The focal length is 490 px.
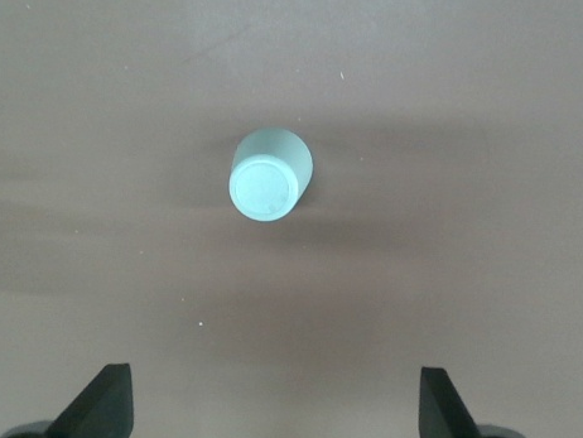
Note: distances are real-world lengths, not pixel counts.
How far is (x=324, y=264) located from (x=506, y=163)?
0.20 m

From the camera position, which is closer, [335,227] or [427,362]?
[335,227]

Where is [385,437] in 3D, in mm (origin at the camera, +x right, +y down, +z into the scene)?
(111, 257, 578)

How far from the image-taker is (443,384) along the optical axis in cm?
13.4

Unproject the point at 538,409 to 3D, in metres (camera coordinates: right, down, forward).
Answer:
(0.284, 0.219, 0.553)

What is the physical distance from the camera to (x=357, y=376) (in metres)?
0.55

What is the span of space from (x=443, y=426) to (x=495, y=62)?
1.285ft

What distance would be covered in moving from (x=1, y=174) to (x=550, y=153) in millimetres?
538

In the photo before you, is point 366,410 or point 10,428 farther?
point 10,428

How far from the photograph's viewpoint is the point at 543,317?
51.2cm

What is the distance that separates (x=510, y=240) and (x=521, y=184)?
59 mm

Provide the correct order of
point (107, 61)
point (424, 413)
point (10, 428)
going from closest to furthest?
point (424, 413) → point (107, 61) → point (10, 428)

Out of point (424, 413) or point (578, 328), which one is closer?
point (424, 413)

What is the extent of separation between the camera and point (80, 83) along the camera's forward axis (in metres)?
0.46

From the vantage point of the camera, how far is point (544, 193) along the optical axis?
46.6cm

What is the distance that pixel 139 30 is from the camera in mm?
439

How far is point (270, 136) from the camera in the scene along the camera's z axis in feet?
1.43

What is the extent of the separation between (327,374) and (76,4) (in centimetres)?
44.9

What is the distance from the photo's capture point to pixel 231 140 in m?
0.47

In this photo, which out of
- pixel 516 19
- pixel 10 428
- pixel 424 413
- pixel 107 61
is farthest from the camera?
pixel 10 428

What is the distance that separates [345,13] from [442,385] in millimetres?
368

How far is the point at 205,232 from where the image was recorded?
19.77 inches

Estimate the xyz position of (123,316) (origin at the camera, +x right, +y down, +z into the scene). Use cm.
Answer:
(-18.2, 10.5, 54.2)
